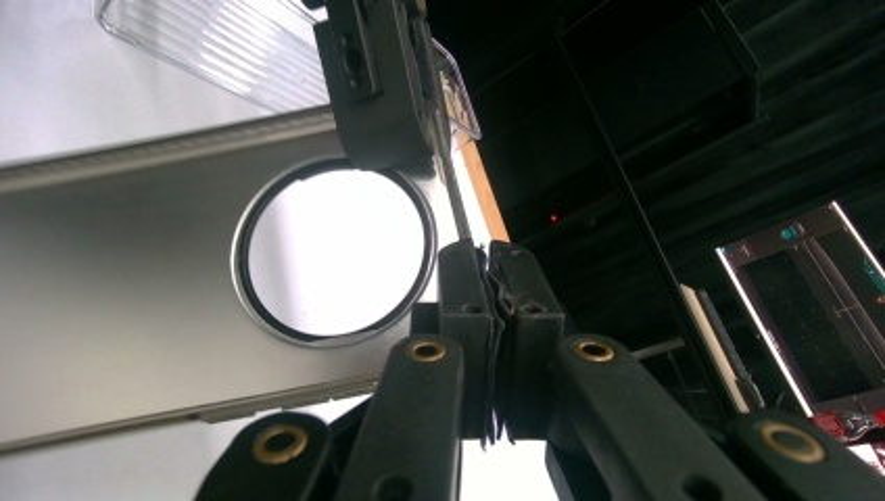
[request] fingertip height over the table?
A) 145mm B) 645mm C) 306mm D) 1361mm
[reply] A
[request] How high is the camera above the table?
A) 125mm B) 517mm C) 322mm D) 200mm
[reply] D
